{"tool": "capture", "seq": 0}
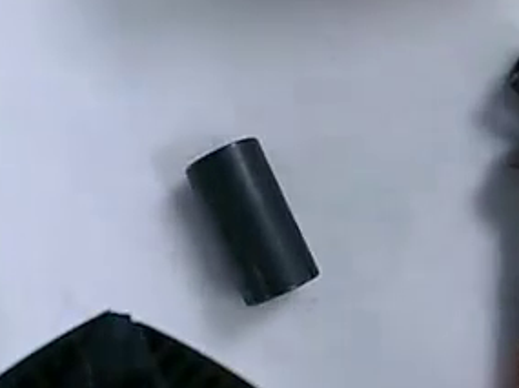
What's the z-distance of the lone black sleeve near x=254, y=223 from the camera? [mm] 180 mm.
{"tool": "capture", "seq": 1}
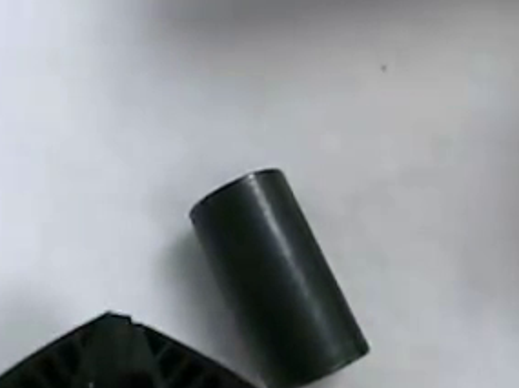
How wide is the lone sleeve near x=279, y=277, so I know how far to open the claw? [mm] 17 mm.
